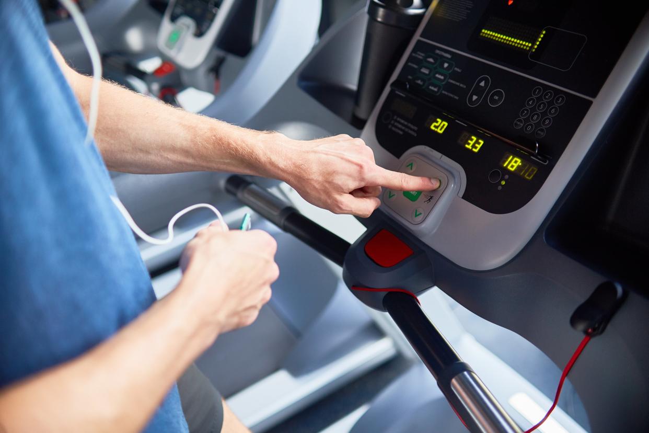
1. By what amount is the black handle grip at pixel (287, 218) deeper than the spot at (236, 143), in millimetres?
Around 157 mm
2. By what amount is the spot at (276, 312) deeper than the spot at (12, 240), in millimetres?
Around 708 mm
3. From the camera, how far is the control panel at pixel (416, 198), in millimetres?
Around 766 mm
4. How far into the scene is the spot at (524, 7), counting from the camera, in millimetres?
Around 742 mm
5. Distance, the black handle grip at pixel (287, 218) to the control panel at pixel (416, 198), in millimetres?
Around 200 mm
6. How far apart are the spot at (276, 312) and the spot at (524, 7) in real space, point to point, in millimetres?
Around 662 mm
